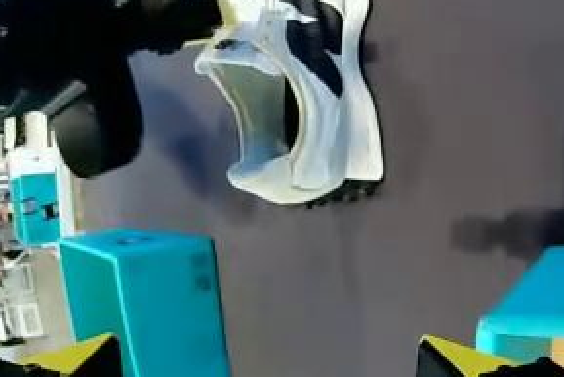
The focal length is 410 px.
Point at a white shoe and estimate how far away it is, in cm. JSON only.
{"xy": [283, 59], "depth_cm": 29.6}
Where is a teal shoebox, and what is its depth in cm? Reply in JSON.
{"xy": [141, 286], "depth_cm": 47.8}
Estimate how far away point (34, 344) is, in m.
6.271
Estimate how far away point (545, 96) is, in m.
0.233
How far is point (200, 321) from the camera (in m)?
0.529
